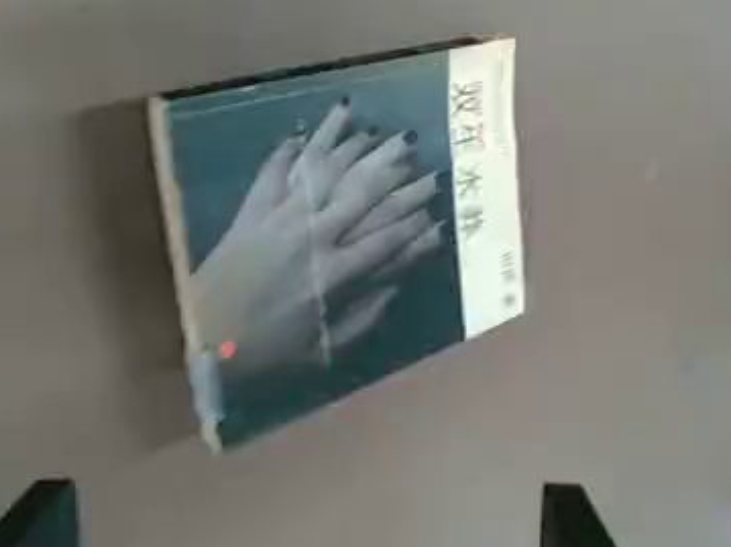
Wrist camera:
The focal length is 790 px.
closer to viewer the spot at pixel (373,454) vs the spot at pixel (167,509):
The spot at pixel (167,509)
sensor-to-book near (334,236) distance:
38.2cm
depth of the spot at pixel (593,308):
54.6cm
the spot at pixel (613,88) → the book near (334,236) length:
23.4cm
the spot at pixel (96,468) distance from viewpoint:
37.3cm
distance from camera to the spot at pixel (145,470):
38.8cm
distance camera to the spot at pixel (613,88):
50.2cm
